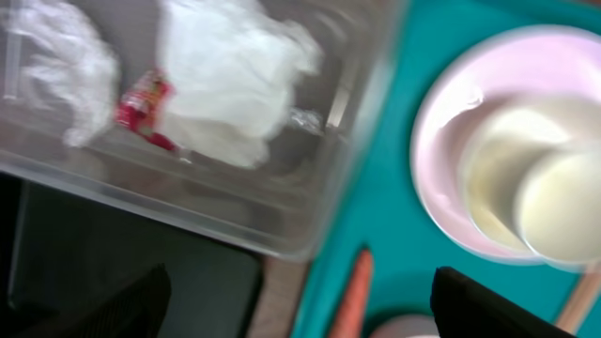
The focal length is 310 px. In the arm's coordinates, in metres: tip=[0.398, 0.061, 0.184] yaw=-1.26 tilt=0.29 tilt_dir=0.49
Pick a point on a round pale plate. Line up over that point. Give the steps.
Round pale plate: pixel (539, 59)
Where the gripper would land: (311, 173)
Offset right in the picture ≈ 0.175 m
Offset up in the picture ≈ 0.097 m
Picture right, in the arm's axes = (cos(yaw), sin(yaw)) = (cos(-1.26), sin(-1.26)) = (0.306, -0.952)
Picture up, in the arm's axes = (-sin(yaw), cos(yaw)) = (0.952, 0.306)
Move = offset right × picture right + offset up × picture up = 0.175 × (0.306, -0.952) + 0.097 × (0.952, 0.306) = (0.146, -0.137) m
Target = tip + move = (0.398, 0.061) + (0.146, -0.137) = (0.544, -0.076) m
Distance to move = √(0.146² + (-0.137)²) = 0.200 m
Lined up already (within 0.02 m)? 0.200 ≥ 0.02, so no
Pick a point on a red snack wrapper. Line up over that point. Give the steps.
Red snack wrapper: pixel (138, 112)
Where the gripper would land: (311, 173)
Offset right in the picture ≈ -0.135 m
Offset up in the picture ≈ 0.053 m
Picture right, in the arm's axes = (cos(yaw), sin(yaw)) = (cos(-1.26), sin(-1.26)) = (0.306, -0.952)
Picture up, in the arm's axes = (-sin(yaw), cos(yaw)) = (0.952, 0.306)
Move = offset right × picture right + offset up × picture up = -0.135 × (0.306, -0.952) + 0.053 × (0.952, 0.306) = (0.009, 0.145) m
Target = tip + move = (0.398, 0.061) + (0.009, 0.145) = (0.407, 0.206) m
Distance to move = √(0.009² + 0.145²) = 0.145 m
Lined up already (within 0.02 m)? 0.145 ≥ 0.02, so no
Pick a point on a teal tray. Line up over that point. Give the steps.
Teal tray: pixel (382, 222)
Where the gripper would land: (311, 173)
Offset right in the picture ≈ 0.067 m
Offset up in the picture ≈ -0.044 m
Picture right, in the arm's axes = (cos(yaw), sin(yaw)) = (cos(-1.26), sin(-1.26)) = (0.306, -0.952)
Picture up, in the arm's axes = (-sin(yaw), cos(yaw)) = (0.952, 0.306)
Move = offset right × picture right + offset up × picture up = 0.067 × (0.306, -0.952) + (-0.044) × (0.952, 0.306) = (-0.021, -0.077) m
Target = tip + move = (0.398, 0.061) + (-0.021, -0.077) = (0.377, -0.016) m
Distance to move = √((-0.021)² + (-0.077)²) = 0.080 m
Lined up already (within 0.02 m)? 0.080 ≥ 0.02, so no
